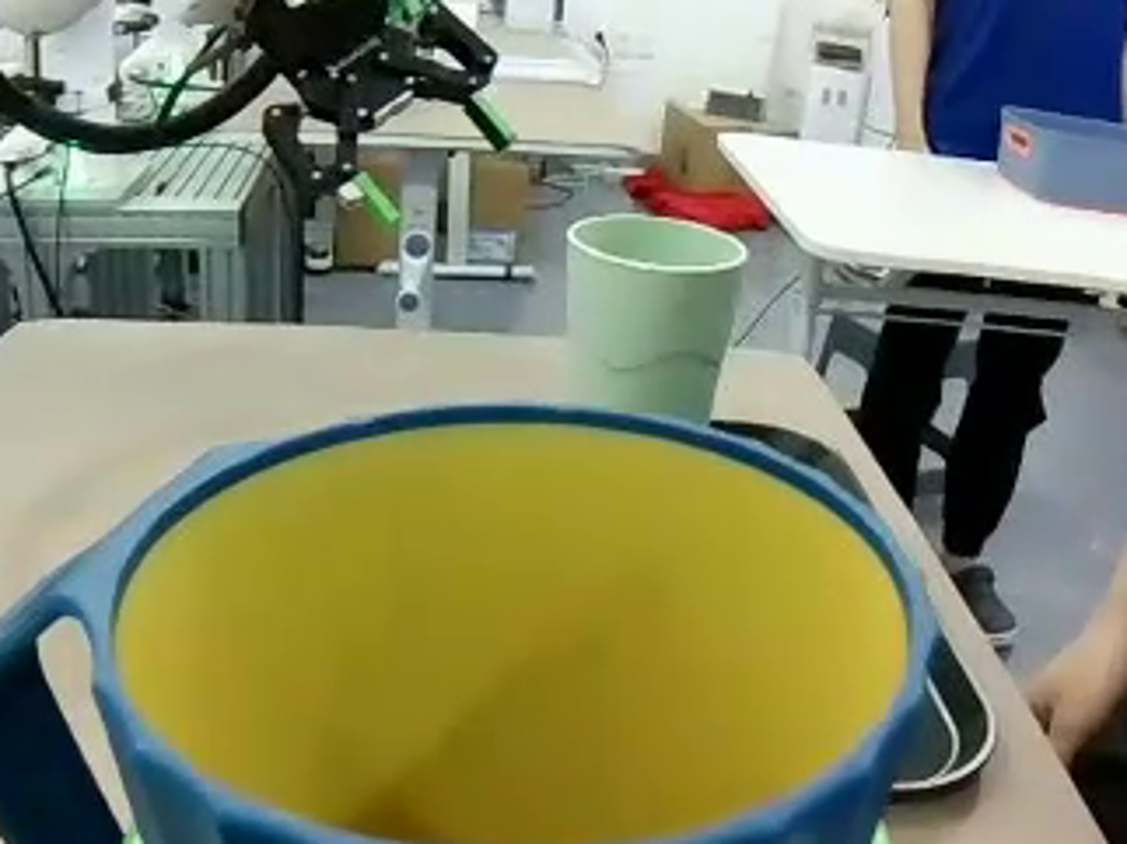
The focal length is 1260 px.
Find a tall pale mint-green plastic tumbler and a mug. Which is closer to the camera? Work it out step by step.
Tall pale mint-green plastic tumbler: pixel (652, 281), depth ≈ 56.9 cm
Mug: pixel (505, 705), depth ≈ 14.9 cm
Depths: 14.9 < 56.9
Closer: mug
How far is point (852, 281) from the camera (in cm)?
153.0
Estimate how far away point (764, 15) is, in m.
4.616
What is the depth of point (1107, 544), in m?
2.543
